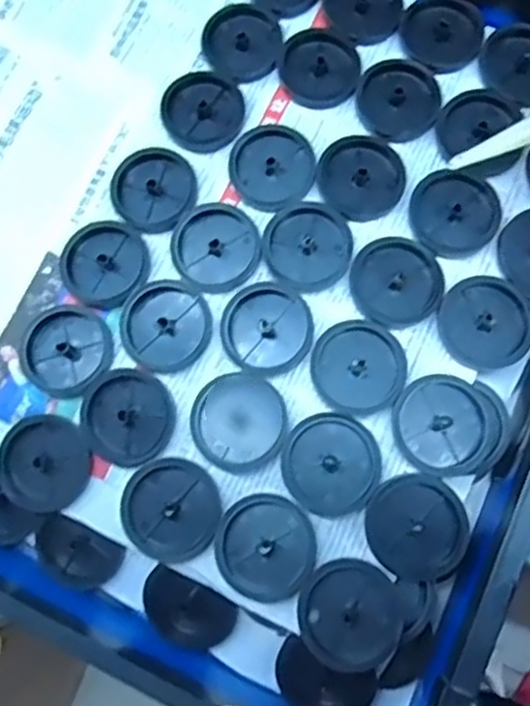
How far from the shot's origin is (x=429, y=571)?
0.38 meters

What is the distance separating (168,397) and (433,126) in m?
0.23

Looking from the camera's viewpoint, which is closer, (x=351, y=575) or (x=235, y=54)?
(x=351, y=575)

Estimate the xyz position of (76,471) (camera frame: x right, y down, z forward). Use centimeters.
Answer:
(-10.8, 6.7, 41.8)

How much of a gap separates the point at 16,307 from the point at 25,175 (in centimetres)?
8.6

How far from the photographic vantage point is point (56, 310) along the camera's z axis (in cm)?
42.7

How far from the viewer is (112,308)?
0.42 m

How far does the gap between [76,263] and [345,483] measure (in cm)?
20.3

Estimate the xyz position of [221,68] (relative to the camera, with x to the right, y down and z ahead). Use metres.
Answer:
(-0.028, -0.184, 0.439)

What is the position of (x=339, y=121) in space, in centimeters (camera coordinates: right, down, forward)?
(4.8, -14.7, 43.4)

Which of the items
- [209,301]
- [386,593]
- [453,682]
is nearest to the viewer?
[453,682]

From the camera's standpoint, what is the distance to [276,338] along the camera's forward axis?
0.41m

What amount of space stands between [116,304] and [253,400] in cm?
10.2

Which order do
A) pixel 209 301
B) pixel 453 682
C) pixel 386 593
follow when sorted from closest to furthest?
pixel 453 682 < pixel 386 593 < pixel 209 301

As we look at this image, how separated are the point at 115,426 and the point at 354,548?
5.90 inches

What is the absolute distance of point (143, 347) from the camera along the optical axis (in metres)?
0.41

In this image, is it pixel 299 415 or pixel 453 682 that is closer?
pixel 453 682

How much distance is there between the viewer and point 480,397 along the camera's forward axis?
0.39 m

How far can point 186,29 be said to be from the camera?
17.72 inches

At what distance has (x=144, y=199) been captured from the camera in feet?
1.41

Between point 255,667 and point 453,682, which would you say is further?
point 255,667

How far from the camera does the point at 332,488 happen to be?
1.282 feet

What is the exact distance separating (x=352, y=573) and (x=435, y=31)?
33.6 centimetres
